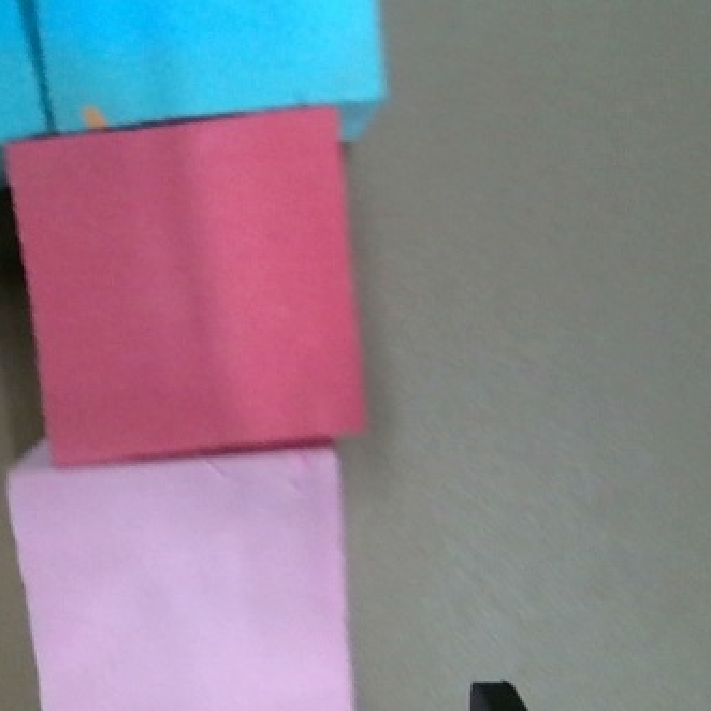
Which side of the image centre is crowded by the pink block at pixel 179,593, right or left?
Left.
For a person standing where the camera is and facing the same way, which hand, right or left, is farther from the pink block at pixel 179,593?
Right.
